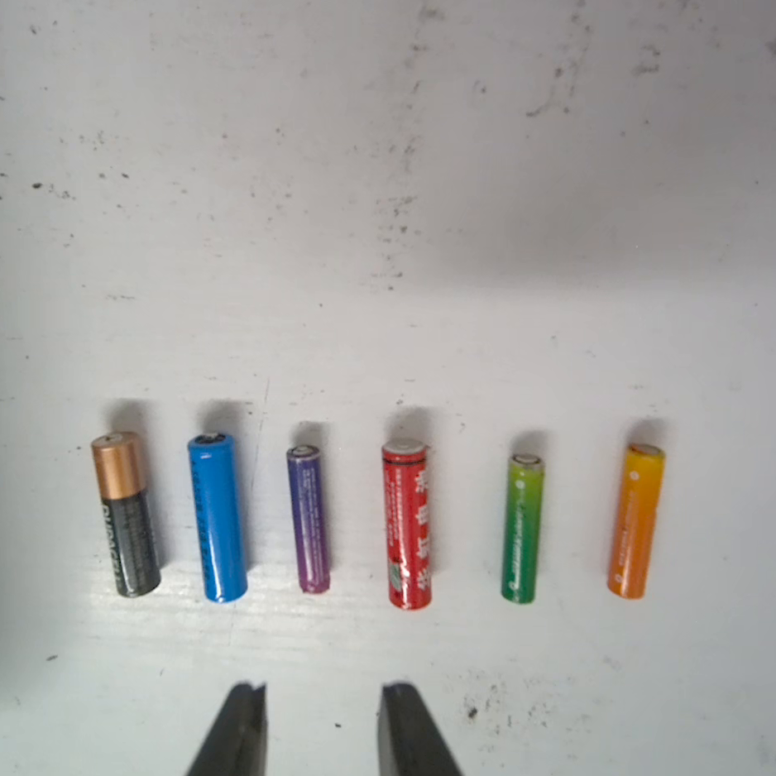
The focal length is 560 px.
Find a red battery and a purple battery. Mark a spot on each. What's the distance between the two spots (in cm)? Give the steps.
Red battery: pixel (404, 454), depth ≈ 16.0 cm
Purple battery: pixel (304, 468), depth ≈ 16.6 cm
Difference in the image plane ≈ 2.9 cm
Depth difference = 16.6 − 16.0 = 0.6 cm
Straight-line distance = √(difference in the image plane² + depth difference²) = √(2.9² + 0.6²) = 3.0 cm
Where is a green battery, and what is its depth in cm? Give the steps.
Pixel: (525, 471)
Edge pixels: (518, 603), (527, 454)
Size in pixels = √((527 − 518)² + (603 − 454)²) = 149 px
Real size ≈ 4.4 cm
Depth = focal length × real size ÷ size in pixels = 560 × 4.4 ÷ 149 = 16.5 cm
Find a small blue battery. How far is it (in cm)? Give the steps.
Pixel: (211, 451)
Edge pixels: (210, 434), (226, 602)
Size in pixels = √((226 − 210)² + (602 − 434)²) = 169 px
Real size ≈ 5.0 cm
Depth = focal length × real size ÷ size in pixels = 560 × 5.0 ÷ 169 = 16.6 cm
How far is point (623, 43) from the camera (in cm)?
14.1
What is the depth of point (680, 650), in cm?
18.0
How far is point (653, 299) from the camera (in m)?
0.15
